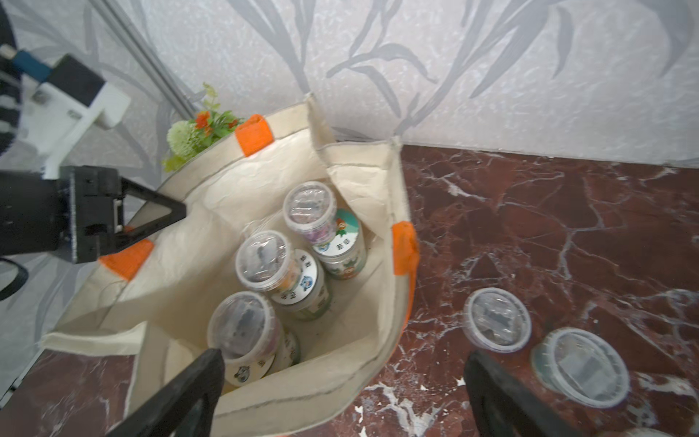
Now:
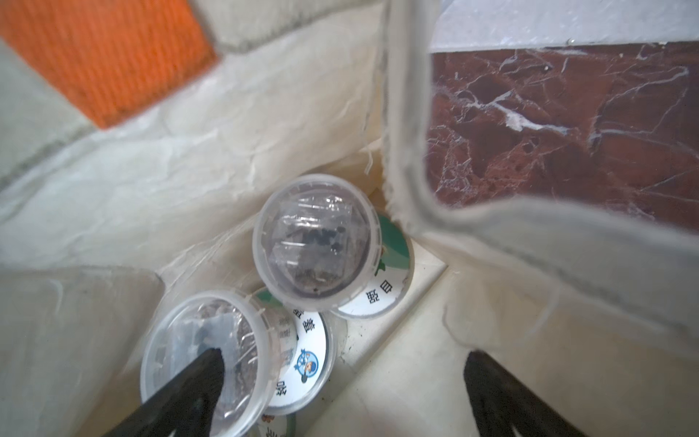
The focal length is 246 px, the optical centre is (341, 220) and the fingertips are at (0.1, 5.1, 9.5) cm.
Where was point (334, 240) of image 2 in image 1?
[316, 205]
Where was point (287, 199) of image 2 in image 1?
[300, 191]
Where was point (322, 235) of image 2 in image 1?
[311, 204]
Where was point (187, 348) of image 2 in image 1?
[253, 255]
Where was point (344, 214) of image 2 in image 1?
[321, 195]
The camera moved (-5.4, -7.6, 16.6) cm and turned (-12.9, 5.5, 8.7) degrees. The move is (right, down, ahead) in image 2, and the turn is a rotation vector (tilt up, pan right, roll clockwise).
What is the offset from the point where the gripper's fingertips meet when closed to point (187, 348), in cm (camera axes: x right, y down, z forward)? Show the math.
Same point in image 1: (253, 255)
Lens distortion: small
Without the rotation = (253, 255) rotated by (12.9, -5.5, -8.7) degrees = (229, 215)
Parallax in y = 215 − 348 = -133 px
Pixels from centre = 215 − 220 = -5 px
Depth = (focal length × move down − pixels from centre × move ahead) / parallax = (246 × (-7.6) − (-5) × 16.6) / (-133) = (-1869.6 − (-83)) / (-133) = -1786.6 / (-133) = 13.4 cm
Right of the camera ≈ -8.4 cm
Down from the camera ≈ 6.6 cm
Offset = (right, down, depth) − fingertips = (-8.4, 6.6, 13.4) − (0.1, 5.1, 9.5) = (-8.5, 1.5, 3.9) cm
Between the fingers? no
